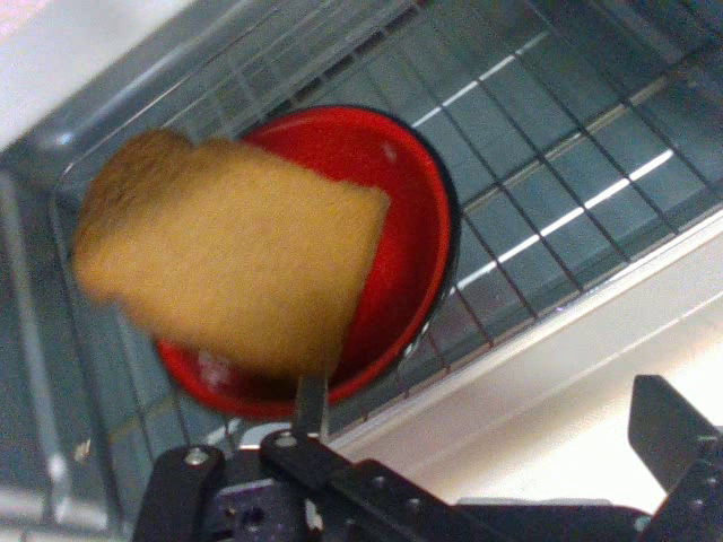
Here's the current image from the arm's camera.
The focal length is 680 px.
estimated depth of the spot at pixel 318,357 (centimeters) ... 31
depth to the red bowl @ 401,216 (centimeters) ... 33
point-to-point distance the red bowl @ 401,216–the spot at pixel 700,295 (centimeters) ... 14
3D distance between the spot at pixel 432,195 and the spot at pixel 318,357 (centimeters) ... 9
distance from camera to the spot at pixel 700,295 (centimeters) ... 31
